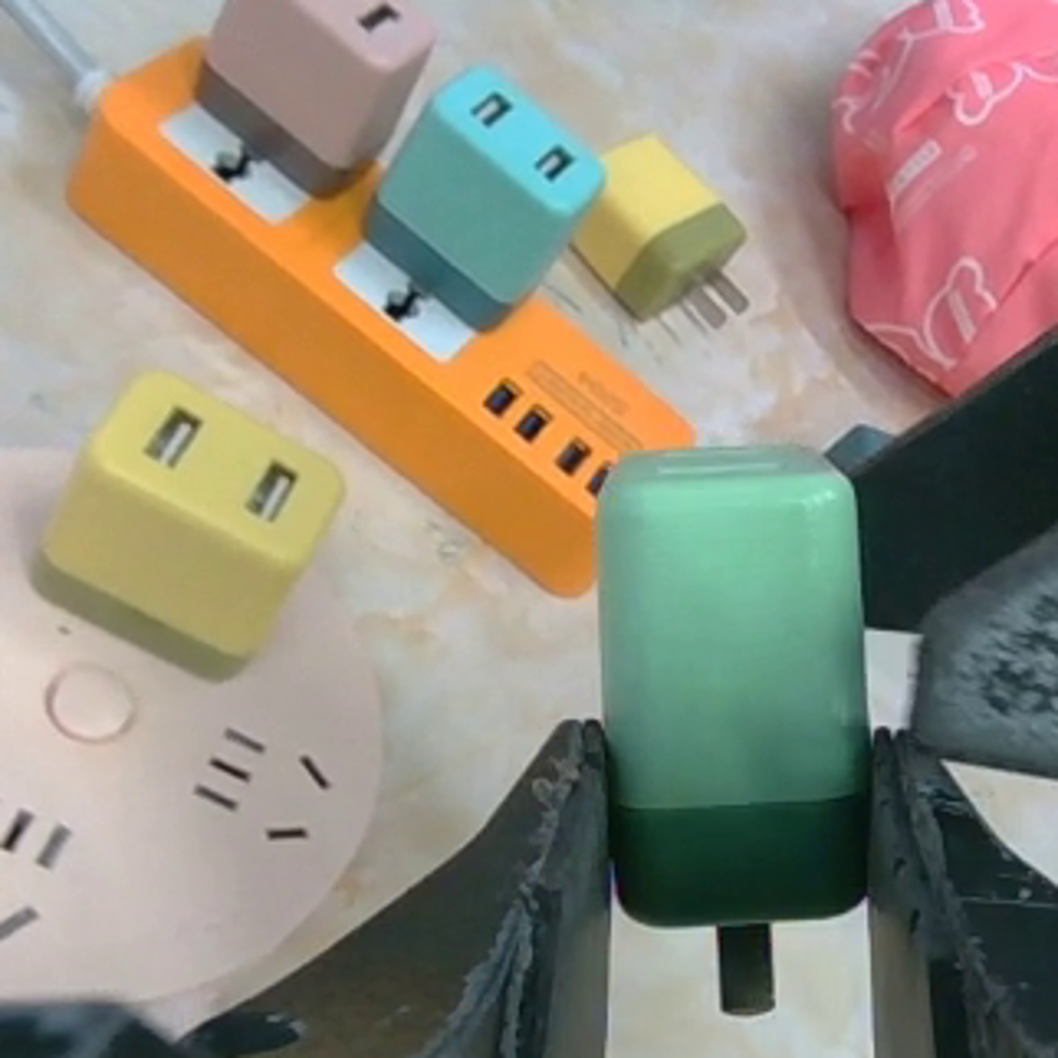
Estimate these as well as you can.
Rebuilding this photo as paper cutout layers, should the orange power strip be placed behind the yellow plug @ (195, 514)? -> yes
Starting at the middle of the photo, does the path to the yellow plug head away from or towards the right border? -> away from
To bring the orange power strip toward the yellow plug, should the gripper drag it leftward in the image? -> yes
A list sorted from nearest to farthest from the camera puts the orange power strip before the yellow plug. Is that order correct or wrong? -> wrong
